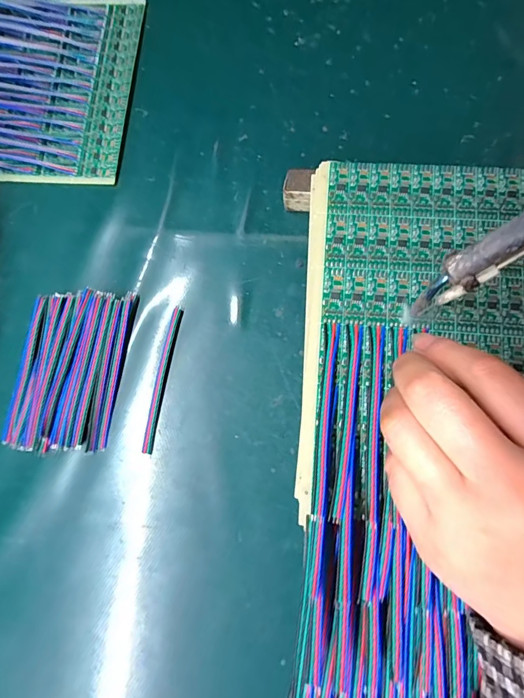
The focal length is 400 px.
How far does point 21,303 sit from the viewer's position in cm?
28.1

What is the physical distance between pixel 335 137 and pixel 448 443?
0.233m

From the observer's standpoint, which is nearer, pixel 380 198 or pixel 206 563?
pixel 380 198

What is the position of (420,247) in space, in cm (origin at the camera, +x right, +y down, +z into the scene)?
(8.9, -5.8, 21.6)

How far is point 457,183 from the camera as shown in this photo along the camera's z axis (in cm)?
21.6

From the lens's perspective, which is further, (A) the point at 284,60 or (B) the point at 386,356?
(A) the point at 284,60

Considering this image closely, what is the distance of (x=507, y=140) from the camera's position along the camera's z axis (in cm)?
27.0

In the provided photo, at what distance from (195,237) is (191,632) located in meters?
0.242

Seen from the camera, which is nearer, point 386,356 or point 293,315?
point 386,356

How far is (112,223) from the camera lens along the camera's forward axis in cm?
28.2

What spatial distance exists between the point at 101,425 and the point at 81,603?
0.340 ft

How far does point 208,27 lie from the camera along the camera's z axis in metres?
0.298

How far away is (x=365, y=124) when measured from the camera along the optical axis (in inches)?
10.96

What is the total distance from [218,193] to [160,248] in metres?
0.058

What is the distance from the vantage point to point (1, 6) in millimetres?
296

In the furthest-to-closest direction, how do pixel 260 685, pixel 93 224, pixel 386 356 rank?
pixel 93 224 → pixel 260 685 → pixel 386 356

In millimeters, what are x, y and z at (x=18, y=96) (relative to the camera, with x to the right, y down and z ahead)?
(-187, -197, 293)

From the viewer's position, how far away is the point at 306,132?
0.923 feet

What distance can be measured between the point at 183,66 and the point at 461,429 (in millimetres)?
328

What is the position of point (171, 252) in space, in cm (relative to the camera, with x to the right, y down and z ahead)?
(-6.4, -7.0, 27.6)

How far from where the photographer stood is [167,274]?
27.5 centimetres

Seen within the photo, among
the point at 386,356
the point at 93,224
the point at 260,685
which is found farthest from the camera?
the point at 93,224

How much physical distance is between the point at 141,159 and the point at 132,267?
86 millimetres
